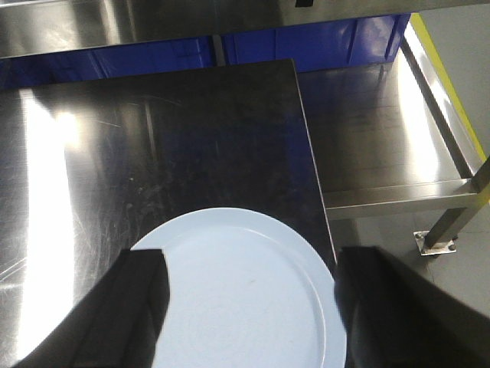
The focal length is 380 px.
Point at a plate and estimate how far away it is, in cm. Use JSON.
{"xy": [253, 303], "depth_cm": 29.7}
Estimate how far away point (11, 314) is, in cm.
30.7
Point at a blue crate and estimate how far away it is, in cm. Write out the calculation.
Location: (349, 42)
Edge pixels: (225, 57), (401, 36)
Span in the image = √((401 − 225)² + (57 − 36)²) = 177 px
Physical span ≈ 43.5 cm
Distance from the camera = focal length × physical span ÷ span in the image = 380 × 43.5 ÷ 177 = 93.4 cm
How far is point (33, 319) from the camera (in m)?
0.304
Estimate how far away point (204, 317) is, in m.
0.293
